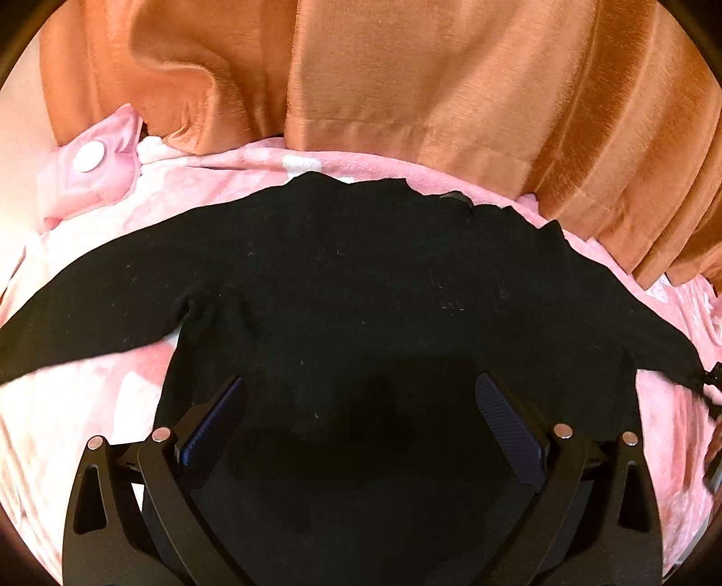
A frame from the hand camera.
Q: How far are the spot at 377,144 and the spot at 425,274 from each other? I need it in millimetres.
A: 162 millimetres
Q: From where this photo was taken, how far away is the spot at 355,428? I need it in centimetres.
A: 14.0 centimetres
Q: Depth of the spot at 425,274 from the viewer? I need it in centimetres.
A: 20.6 centimetres
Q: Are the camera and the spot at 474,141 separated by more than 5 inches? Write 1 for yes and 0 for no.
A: 1
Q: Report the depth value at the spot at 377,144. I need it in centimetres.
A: 26.6 centimetres
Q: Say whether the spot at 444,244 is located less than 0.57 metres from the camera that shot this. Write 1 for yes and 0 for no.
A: 1
